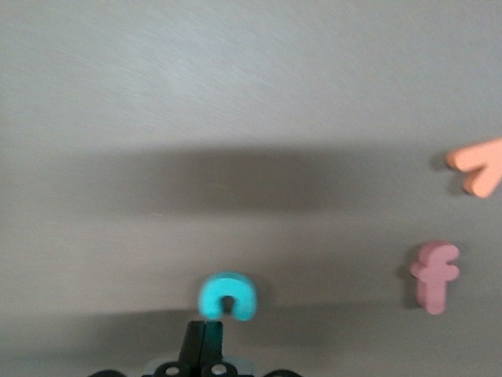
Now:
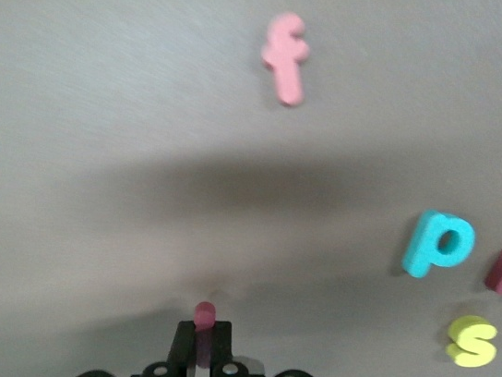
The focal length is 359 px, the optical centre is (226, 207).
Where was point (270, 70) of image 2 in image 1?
[417, 279]
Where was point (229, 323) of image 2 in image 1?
on the gripper
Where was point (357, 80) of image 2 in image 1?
[492, 296]
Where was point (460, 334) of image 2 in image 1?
out of view
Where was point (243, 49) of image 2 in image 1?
[397, 260]
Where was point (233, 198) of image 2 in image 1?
[360, 376]
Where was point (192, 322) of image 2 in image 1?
on the gripper
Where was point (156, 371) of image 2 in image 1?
on the gripper
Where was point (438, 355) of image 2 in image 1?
out of view
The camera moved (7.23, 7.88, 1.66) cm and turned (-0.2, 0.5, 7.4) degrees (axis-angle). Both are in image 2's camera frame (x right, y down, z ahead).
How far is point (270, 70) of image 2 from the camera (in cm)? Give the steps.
Same point in image 1: (417, 279)
Lens distortion: small
Corrected for the turn = (417, 279) rotated by (0.2, -0.5, -7.4) degrees = (420, 253)
Parallax in y = 253 - 70 = 183 px
Pixels from centre = 253 - 207 = 46 px
Depth = (focal length * move down - pixels from centre * move ahead) / parallax = (359 * 7.88 - 46 * 1.66) / 183 = (2828.92 - 76.36) / 183 = 2752.56 / 183 = 15.0 cm
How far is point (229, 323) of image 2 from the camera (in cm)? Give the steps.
Same point in image 1: it moves with the camera, so can't triangulate
Depth by eye ≈ 15.7 cm
